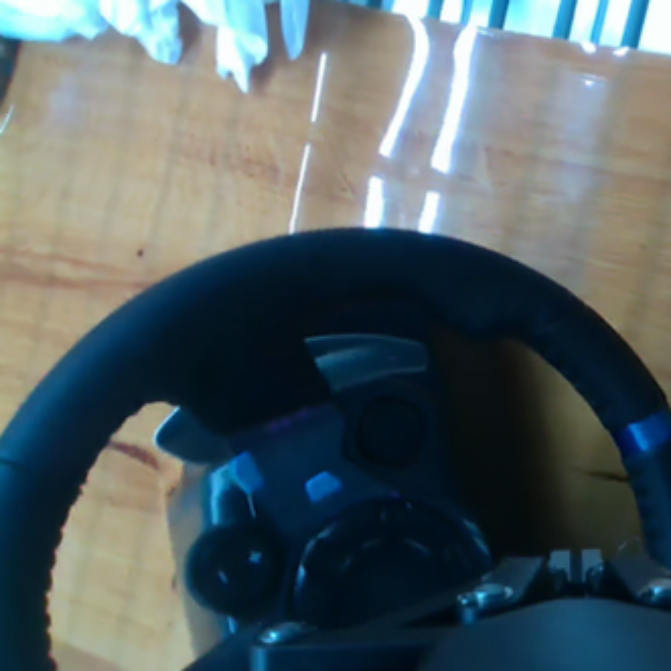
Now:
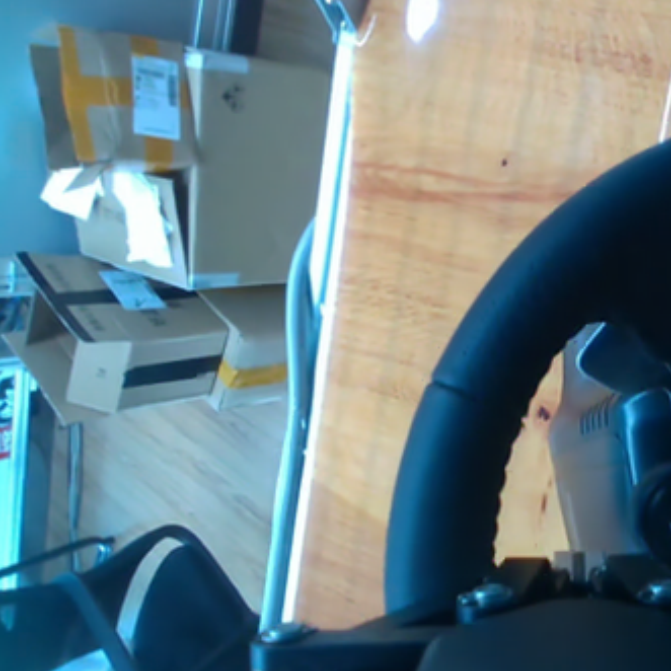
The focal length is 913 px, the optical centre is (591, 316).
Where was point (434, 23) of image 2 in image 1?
[74, 120]
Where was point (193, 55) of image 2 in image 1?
out of view
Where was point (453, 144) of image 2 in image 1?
[89, 234]
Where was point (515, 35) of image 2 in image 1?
[154, 137]
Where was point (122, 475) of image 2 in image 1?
out of view
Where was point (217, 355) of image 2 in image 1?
out of view
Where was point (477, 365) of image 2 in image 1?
[33, 441]
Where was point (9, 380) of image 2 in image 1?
out of view
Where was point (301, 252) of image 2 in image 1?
out of view
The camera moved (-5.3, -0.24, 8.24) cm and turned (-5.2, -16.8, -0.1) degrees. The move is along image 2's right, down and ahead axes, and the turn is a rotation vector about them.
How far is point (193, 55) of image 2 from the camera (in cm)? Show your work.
Same point in image 1: out of view, so can't triangulate
Depth ≈ 148.0 cm
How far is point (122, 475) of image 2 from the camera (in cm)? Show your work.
Same point in image 1: out of view, so can't triangulate
Depth ≈ 234.6 cm
